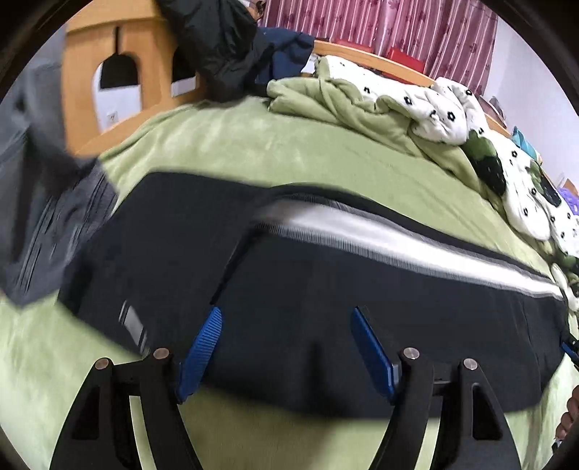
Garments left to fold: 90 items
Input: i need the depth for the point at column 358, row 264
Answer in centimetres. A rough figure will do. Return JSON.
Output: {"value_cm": 22}
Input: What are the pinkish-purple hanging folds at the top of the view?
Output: They are curtains.
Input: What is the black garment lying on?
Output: The black garment is lying on a light green bed cover.
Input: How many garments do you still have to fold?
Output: There are 90 items left to fold.
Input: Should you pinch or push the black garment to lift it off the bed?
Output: Pinch
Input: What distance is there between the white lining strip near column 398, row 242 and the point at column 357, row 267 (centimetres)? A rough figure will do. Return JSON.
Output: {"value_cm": 7}
